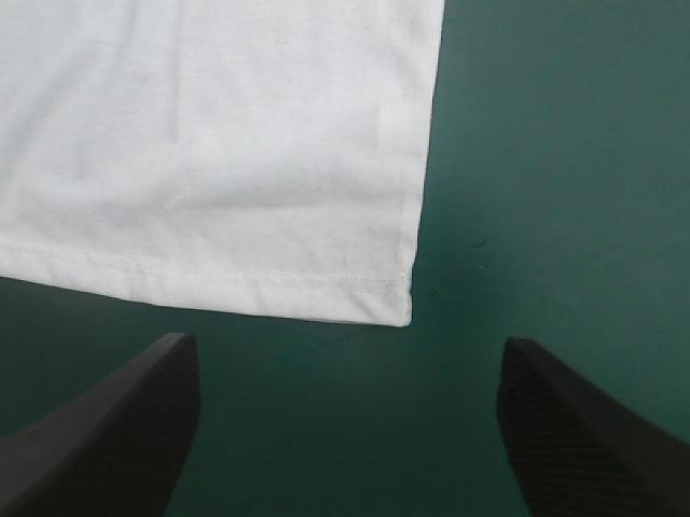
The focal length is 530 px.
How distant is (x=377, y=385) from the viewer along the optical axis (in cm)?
26.4

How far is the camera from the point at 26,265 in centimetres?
28.5

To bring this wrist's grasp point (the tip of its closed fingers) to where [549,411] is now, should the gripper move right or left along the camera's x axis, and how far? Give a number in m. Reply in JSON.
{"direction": "right", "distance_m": 0.036}

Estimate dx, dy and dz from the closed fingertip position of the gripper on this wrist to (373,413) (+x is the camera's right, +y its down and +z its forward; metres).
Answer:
(0.013, 0.057, 0.142)

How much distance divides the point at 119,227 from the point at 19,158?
0.07m

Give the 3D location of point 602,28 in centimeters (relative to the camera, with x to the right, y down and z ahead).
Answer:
(11.5, -9.1, 23.9)

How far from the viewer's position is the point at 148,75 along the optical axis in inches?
10.47

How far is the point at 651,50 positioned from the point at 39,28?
0.29 metres

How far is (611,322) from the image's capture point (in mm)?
245

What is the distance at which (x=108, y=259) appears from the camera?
0.908 ft

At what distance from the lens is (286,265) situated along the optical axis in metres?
0.27

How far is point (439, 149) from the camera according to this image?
253 mm

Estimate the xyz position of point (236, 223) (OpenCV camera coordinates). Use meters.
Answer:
(-0.054, -0.005, 0.268)

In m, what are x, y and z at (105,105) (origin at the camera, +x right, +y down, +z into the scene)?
(-0.119, -0.064, 0.268)

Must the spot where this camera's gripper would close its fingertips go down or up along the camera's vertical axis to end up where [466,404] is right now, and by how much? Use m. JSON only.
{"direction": "down", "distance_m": 0.050}

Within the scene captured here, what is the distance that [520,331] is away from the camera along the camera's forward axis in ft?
0.83

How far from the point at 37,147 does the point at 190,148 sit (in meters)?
0.08

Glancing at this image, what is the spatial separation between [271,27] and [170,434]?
8.20 inches

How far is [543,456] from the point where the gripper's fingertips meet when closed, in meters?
0.04

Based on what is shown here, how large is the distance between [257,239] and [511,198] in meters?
0.12

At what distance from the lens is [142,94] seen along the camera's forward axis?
0.886 feet

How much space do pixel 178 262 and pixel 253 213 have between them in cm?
4.7
